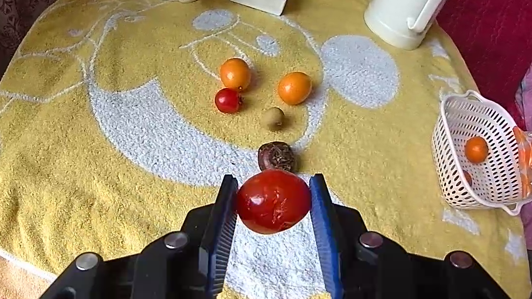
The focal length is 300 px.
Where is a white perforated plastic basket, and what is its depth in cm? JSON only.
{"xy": [467, 116], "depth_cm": 37.2}
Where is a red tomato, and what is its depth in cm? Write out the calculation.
Position in the image: (274, 199)
Endpoints: (240, 218), (306, 183)
Apparent span = sqrt((306 - 240)^2 + (218 - 183)^2) = 75 px
Physical span: about 2.9 cm
Depth = focal length * physical span / apparent span = 300 * 2.9 / 75 = 11.6 cm
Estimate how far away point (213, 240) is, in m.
0.080
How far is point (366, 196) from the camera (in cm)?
31.6
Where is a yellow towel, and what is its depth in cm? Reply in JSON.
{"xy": [100, 138], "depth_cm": 29.3}
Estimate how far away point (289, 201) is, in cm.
10.9
